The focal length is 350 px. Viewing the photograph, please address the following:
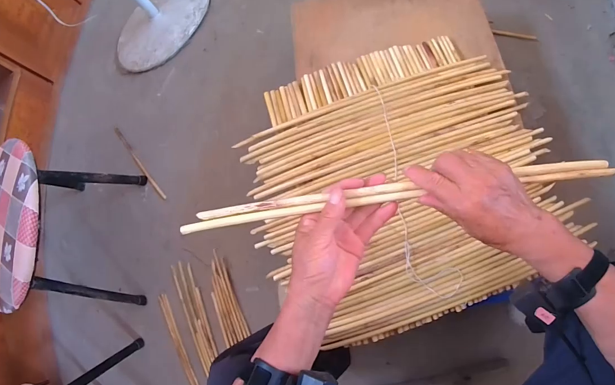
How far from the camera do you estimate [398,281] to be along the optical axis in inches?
20.70

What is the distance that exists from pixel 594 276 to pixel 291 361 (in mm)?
305

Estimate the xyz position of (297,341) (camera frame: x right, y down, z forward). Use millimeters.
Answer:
(-15, 142, 313)

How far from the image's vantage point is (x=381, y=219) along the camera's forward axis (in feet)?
1.128

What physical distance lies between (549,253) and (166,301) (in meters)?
0.897

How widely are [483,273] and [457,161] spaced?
0.290 meters

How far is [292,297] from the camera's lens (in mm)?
325

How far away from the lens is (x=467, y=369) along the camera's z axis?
0.614 meters

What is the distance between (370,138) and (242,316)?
53.1 centimetres

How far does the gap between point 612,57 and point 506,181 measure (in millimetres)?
851

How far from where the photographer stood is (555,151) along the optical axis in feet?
2.238

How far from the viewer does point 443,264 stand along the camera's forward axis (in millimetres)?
514

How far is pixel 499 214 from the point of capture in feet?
0.910

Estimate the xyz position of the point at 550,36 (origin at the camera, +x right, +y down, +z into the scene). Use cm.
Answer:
(64.1, -45.7, 71.6)

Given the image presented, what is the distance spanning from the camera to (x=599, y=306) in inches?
8.80

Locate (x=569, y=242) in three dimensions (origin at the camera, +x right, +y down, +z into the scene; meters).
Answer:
(0.247, 0.045, 0.259)

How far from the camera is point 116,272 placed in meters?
0.948
